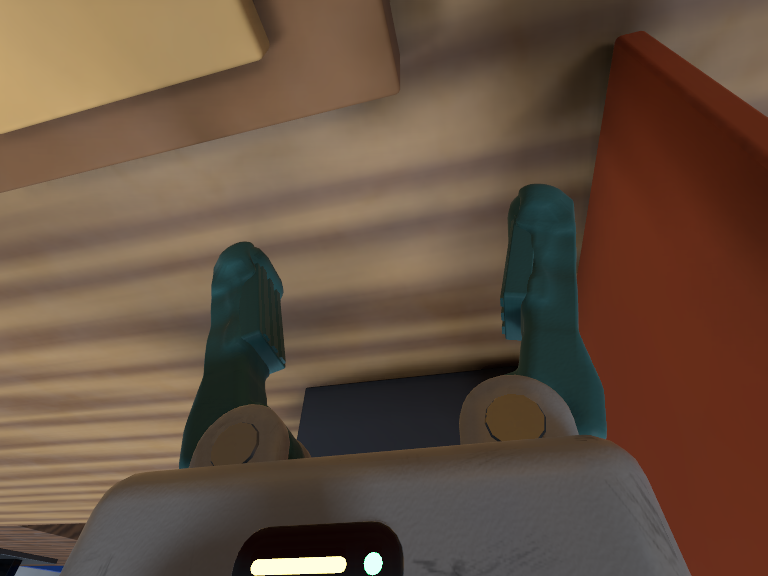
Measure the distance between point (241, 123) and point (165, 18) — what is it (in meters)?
0.04

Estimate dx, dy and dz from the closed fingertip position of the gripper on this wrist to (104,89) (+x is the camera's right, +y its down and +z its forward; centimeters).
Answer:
(-8.5, -4.6, -0.4)

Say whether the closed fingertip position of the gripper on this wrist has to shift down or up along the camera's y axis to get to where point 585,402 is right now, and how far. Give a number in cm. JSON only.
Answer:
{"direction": "down", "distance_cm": 3.3}

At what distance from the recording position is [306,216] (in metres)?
0.21

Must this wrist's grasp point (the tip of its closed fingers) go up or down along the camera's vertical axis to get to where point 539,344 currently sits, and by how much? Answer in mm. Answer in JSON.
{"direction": "down", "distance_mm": 25}

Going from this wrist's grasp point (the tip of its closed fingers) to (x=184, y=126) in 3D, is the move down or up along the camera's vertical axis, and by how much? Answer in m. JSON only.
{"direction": "up", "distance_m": 0.043}

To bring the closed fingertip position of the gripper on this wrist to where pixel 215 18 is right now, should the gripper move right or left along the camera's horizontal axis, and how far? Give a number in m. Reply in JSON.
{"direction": "left", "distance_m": 0.045}

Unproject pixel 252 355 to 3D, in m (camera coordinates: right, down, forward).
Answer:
(-0.032, 0.017, 0.096)

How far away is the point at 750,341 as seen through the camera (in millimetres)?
93

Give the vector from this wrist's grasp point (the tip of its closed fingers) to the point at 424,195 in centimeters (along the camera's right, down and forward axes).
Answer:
(2.0, -3.3, 7.6)

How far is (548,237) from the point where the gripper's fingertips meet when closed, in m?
0.05

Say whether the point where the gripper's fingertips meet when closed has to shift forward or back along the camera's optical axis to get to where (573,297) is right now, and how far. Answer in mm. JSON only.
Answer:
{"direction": "back", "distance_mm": 42}

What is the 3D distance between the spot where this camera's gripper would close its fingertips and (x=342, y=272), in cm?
12.2

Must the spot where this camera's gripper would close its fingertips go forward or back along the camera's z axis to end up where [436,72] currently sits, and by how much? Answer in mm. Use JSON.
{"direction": "forward", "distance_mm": 33}

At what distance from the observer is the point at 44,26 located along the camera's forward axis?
0.348ft

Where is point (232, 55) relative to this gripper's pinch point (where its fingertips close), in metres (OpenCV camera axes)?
(-0.043, -0.051, -0.012)

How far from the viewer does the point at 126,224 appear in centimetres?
21.7

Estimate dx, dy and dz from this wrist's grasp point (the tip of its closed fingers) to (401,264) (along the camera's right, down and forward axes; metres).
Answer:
(0.010, 0.000, 0.112)

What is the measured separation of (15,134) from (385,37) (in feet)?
0.45
